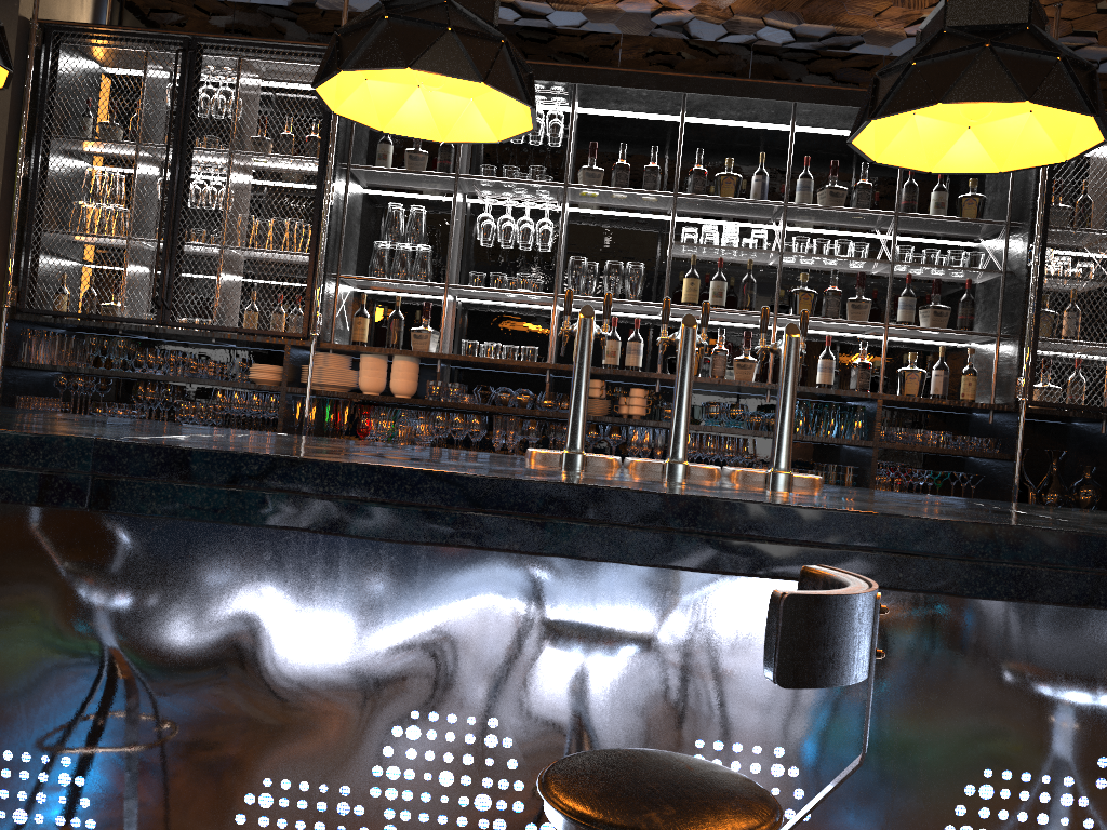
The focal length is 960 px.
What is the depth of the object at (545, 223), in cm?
499.1
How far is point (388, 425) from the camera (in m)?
4.93
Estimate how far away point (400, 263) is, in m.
5.04
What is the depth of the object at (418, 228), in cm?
519.0
